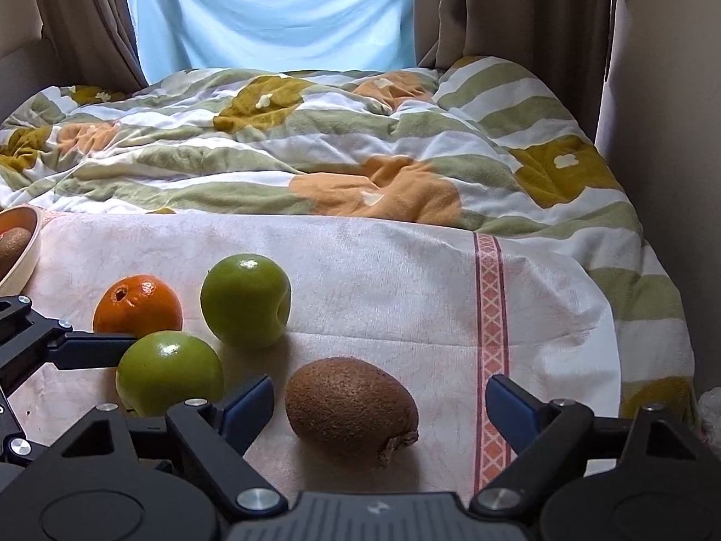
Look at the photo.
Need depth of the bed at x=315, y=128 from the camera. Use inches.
Close to 30.4 inches.

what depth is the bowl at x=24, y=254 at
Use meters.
About 0.257 meters.

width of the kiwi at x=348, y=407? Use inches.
About 1.7 inches across.

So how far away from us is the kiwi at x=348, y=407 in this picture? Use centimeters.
The camera is 16.2 centimeters from the kiwi at x=348, y=407.

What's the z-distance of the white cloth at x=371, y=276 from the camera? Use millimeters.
It's 273 millimeters away.

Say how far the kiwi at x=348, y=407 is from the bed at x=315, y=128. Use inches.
I'd say 28.2 inches.

